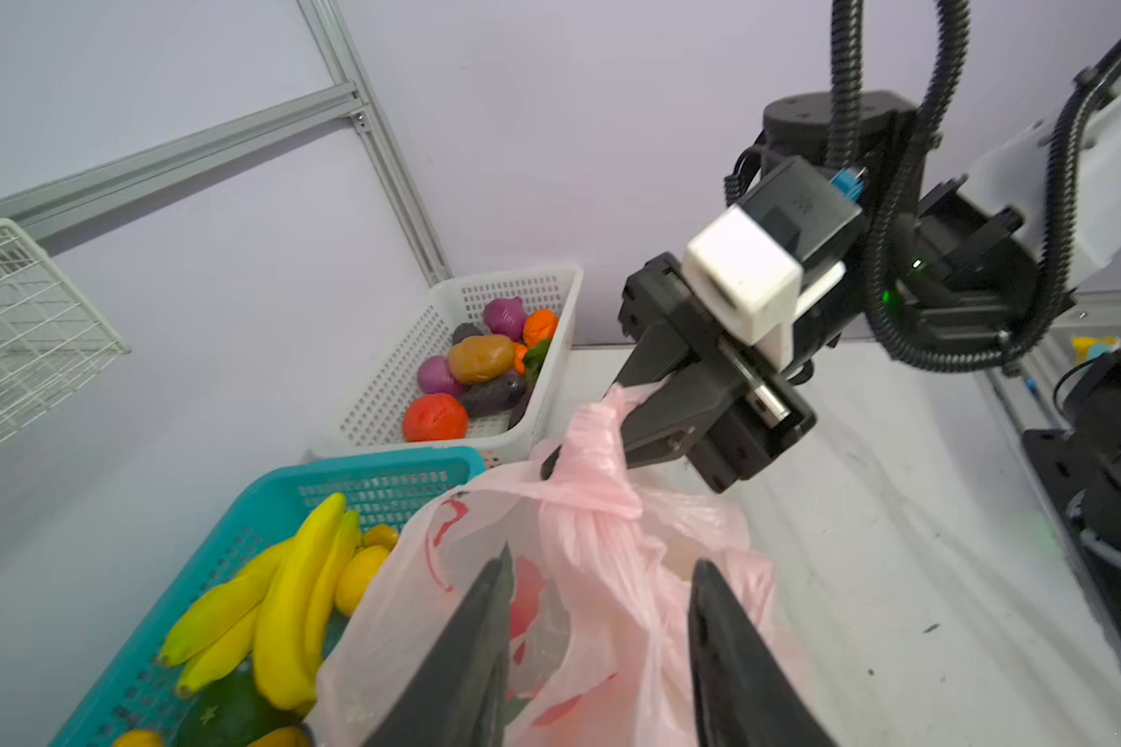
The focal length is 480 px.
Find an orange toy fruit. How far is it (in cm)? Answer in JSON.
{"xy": [435, 417], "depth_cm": 56.3}
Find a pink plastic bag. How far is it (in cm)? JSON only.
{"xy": [609, 543], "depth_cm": 14.6}
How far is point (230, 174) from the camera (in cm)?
50.3
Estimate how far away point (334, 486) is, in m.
0.478
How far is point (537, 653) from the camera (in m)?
0.145
